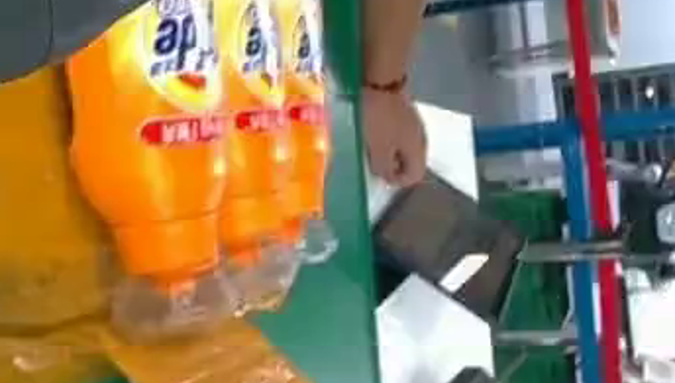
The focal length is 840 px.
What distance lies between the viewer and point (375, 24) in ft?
2.58

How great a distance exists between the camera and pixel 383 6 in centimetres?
77.6

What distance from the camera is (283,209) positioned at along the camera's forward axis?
0.49 metres

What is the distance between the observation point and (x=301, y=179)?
0.51 metres

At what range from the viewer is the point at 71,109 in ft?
1.32

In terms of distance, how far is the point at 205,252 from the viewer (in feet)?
1.30

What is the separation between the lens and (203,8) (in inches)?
15.32

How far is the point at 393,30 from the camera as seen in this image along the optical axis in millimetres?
784
